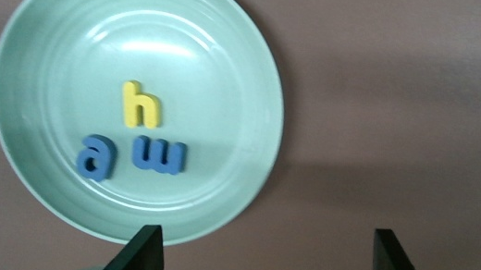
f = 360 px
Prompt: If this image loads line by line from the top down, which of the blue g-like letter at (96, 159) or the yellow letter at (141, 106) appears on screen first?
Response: The yellow letter

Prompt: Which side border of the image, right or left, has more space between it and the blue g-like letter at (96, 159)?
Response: Right

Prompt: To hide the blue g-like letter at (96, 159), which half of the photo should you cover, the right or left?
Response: Left

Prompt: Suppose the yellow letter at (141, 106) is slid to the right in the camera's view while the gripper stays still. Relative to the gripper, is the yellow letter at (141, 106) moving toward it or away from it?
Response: Toward it

